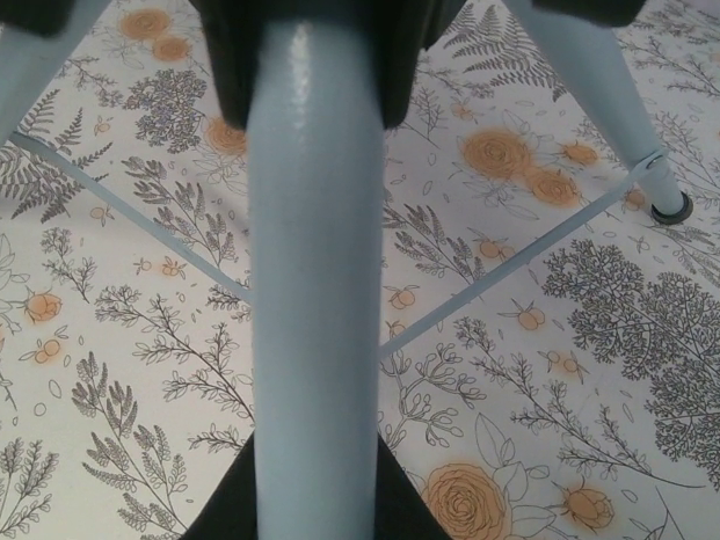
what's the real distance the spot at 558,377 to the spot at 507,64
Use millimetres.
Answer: 246 millimetres
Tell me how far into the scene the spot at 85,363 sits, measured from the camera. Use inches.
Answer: 9.4 inches
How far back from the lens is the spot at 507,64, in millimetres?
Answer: 390 millimetres
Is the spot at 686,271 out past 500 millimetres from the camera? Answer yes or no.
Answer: no
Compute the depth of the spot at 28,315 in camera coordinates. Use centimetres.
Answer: 24.8 centimetres
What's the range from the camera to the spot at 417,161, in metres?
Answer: 0.330 metres
